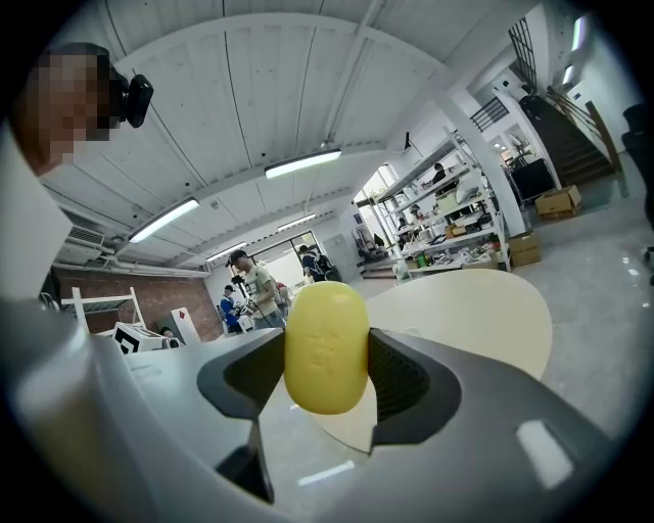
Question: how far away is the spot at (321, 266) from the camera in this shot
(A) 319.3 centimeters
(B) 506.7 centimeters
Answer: A

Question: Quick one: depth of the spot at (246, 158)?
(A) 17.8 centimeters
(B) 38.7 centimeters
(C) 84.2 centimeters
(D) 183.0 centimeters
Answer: D

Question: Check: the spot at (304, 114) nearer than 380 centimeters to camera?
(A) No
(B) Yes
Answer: B

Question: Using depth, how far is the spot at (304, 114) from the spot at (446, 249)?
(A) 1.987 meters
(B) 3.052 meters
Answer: B

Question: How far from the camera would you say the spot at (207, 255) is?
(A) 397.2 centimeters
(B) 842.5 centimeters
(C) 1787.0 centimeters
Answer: A

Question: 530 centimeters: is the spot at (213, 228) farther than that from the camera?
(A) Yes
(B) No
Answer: B

